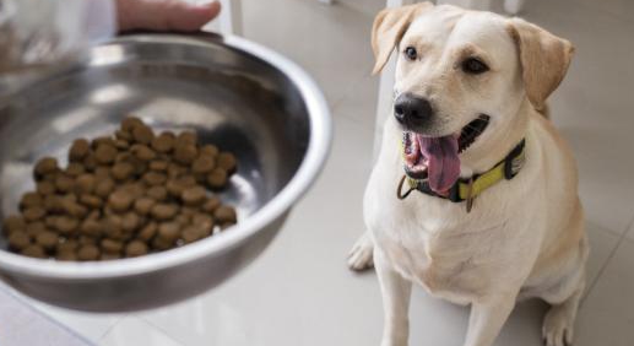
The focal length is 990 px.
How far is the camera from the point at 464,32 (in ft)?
4.32

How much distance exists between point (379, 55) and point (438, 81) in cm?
16

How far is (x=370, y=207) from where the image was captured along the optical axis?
1476 mm

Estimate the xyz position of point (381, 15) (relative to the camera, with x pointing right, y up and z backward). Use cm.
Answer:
(10, 24, -148)

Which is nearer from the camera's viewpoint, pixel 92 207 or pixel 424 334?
pixel 92 207

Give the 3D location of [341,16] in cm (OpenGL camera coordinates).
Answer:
(6, 37, -236)

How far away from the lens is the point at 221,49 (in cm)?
102

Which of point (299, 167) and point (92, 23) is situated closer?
point (92, 23)

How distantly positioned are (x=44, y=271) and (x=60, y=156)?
0.99 ft

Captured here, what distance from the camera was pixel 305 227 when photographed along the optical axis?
6.30 ft

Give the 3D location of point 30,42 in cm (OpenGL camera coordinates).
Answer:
(-18, 8, -62)

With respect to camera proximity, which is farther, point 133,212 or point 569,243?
point 569,243

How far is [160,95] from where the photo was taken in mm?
1059

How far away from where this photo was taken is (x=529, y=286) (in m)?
1.65

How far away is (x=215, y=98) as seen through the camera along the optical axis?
106cm

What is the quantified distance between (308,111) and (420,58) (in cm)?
46

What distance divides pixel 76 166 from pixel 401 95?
19.7 inches

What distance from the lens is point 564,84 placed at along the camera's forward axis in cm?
218

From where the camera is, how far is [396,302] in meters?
1.57

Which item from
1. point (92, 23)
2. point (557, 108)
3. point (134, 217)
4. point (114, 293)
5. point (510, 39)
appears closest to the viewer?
point (92, 23)

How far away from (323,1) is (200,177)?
1465 millimetres

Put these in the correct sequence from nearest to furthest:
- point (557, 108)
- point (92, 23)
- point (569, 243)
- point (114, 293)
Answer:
point (92, 23), point (114, 293), point (569, 243), point (557, 108)

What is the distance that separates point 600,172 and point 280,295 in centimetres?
70
